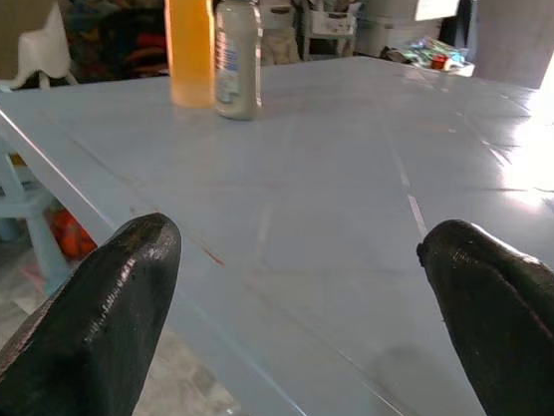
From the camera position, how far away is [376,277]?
22.4 centimetres

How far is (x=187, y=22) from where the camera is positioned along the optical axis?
17.11 inches

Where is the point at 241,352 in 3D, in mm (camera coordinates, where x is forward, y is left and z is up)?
(177, 16, -64)

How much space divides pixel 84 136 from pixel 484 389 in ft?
1.320

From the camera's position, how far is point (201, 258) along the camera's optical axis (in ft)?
0.770

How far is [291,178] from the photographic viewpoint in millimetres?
331

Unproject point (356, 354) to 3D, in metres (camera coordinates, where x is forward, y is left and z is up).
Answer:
(0.177, -0.035, -0.065)

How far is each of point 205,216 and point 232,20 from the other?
0.749 feet

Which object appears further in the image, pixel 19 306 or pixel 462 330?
pixel 19 306

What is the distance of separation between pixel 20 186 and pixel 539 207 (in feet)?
4.077

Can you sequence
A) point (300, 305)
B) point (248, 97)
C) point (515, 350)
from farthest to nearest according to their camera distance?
point (248, 97) > point (300, 305) > point (515, 350)

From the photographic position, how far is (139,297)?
0.076 meters

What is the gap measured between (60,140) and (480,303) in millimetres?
400

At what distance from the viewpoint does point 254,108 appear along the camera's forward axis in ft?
1.465

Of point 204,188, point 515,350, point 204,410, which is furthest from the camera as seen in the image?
point 204,410

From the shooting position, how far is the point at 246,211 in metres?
0.281

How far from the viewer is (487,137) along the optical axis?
45.6 centimetres

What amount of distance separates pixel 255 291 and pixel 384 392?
0.080 metres

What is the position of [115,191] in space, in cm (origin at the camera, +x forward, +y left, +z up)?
(30.1, 12.1, 1.2)

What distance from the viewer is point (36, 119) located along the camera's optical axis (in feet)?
1.407

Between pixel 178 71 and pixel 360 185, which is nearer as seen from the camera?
pixel 360 185

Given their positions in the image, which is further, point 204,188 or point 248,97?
point 248,97

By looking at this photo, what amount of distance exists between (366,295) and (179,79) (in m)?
0.358
